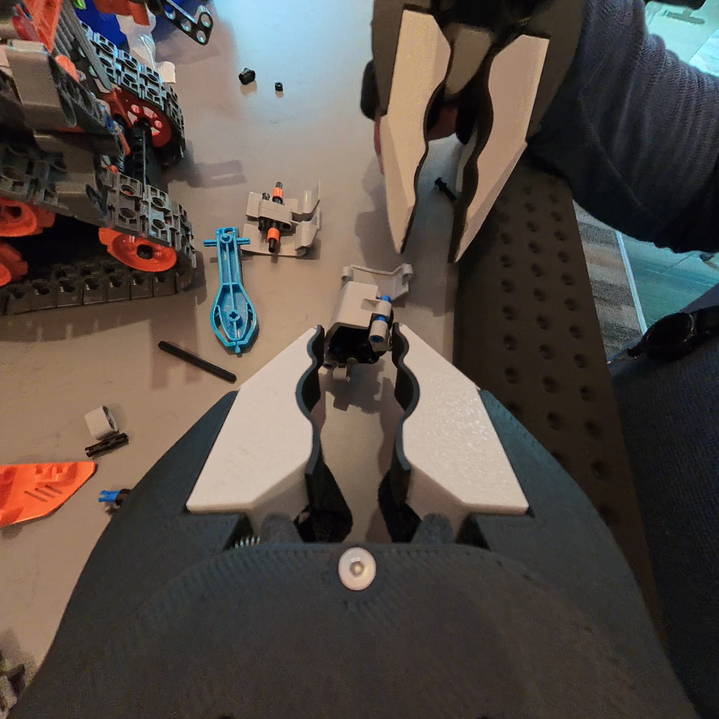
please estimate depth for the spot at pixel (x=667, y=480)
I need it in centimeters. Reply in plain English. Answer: The distance between the lens and the spot at pixel (x=667, y=480) is 15.7cm.
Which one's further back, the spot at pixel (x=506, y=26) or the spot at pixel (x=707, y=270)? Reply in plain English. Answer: Between the spot at pixel (x=506, y=26) and the spot at pixel (x=707, y=270), the more distant from the lens is the spot at pixel (x=707, y=270).
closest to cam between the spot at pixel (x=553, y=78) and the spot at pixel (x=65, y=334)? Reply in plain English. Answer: Measured from the camera, the closer of the spot at pixel (x=553, y=78) and the spot at pixel (x=65, y=334) is the spot at pixel (x=553, y=78).
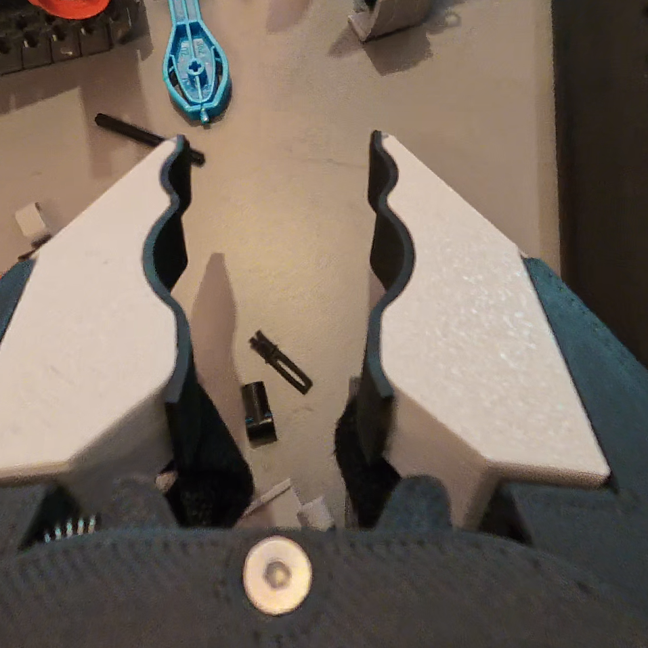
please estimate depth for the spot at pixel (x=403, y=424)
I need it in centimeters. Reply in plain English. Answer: The distance between the lens and the spot at pixel (x=403, y=424) is 7.4cm.
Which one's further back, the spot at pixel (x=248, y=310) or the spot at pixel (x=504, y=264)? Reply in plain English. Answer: Between the spot at pixel (x=248, y=310) and the spot at pixel (x=504, y=264), the more distant from the lens is the spot at pixel (x=248, y=310).
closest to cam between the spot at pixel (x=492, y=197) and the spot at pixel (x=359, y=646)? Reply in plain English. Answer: Measured from the camera, the closer of the spot at pixel (x=492, y=197) and the spot at pixel (x=359, y=646) is the spot at pixel (x=359, y=646).
